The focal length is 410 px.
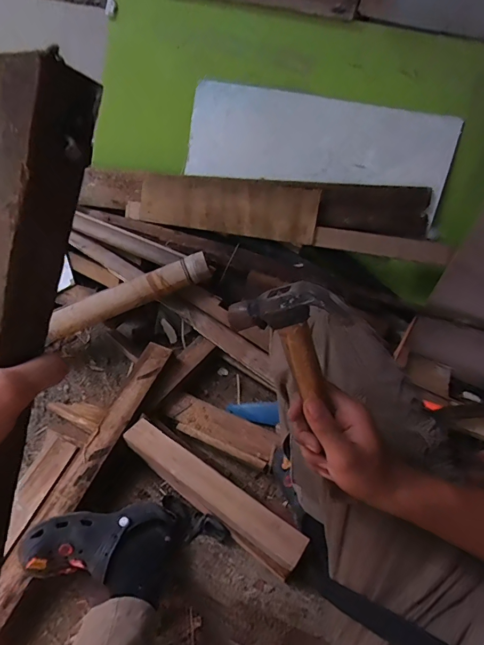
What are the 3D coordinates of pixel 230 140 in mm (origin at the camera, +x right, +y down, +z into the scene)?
(-29, -454, 1024)

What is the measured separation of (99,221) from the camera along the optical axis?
3.332ft

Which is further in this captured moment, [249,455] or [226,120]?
[226,120]

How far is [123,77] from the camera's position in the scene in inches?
44.19

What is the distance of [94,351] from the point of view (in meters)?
1.037

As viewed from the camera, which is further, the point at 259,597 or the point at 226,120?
the point at 226,120

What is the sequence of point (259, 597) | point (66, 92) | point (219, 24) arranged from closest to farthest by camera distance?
point (66, 92)
point (259, 597)
point (219, 24)

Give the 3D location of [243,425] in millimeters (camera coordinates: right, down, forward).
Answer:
(3, 223, 884)

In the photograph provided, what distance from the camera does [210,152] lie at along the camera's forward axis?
1.034 m

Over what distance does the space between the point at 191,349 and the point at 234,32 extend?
0.758 m

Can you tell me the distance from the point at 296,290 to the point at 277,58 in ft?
2.977

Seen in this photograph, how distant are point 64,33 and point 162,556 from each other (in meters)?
1.426

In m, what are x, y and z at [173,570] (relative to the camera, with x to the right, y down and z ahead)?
(-0.128, 0.464, 0.768)

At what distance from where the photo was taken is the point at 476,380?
956 millimetres

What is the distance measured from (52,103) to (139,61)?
41.34 inches

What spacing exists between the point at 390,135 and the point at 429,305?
0.378 m

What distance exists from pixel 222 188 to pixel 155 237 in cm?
20.3

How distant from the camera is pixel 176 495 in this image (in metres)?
0.846

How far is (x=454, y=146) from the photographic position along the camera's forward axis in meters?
0.872

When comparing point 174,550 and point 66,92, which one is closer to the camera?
point 66,92

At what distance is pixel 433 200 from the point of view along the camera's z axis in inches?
35.18

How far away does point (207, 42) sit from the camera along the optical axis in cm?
100.5

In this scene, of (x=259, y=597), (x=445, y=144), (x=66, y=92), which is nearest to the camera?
(x=66, y=92)
